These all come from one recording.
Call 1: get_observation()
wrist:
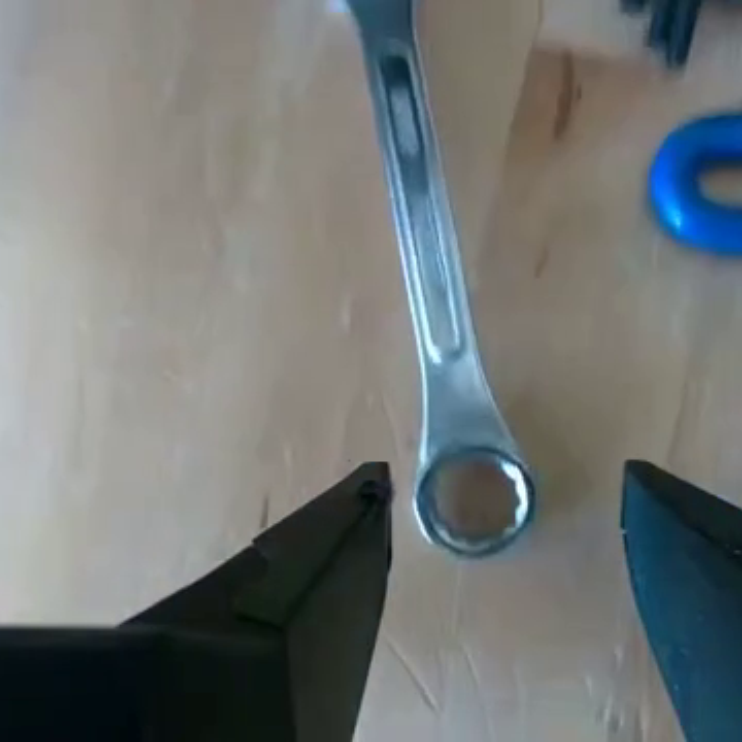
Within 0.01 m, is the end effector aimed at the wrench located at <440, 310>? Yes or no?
No

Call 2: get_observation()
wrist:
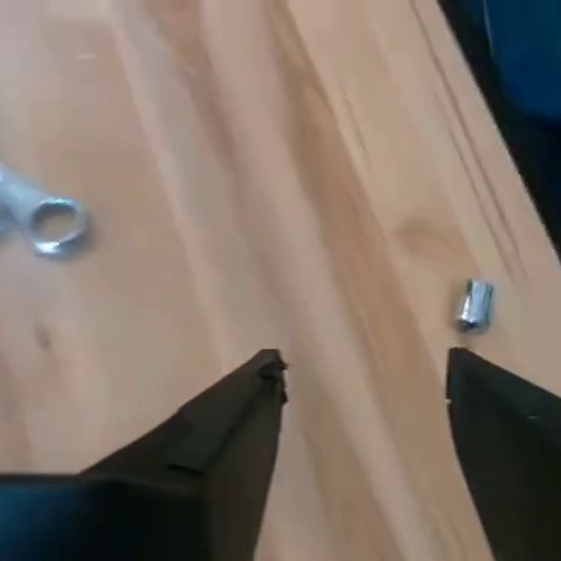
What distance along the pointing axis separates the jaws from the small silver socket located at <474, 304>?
0.121 m

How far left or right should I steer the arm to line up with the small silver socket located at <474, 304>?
Right by 0.059 m

